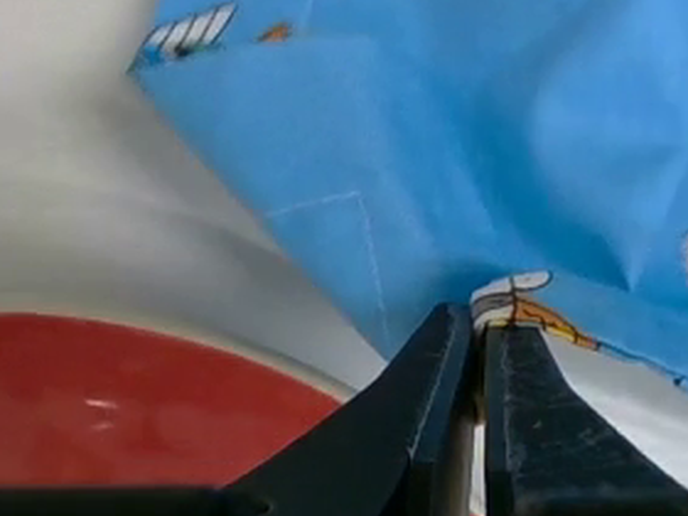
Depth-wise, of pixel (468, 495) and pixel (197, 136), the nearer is pixel (468, 495).
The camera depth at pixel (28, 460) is 0.197 metres.
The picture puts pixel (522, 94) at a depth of 0.201 metres.
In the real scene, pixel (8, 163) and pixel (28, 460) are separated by 0.059 metres, point to point.
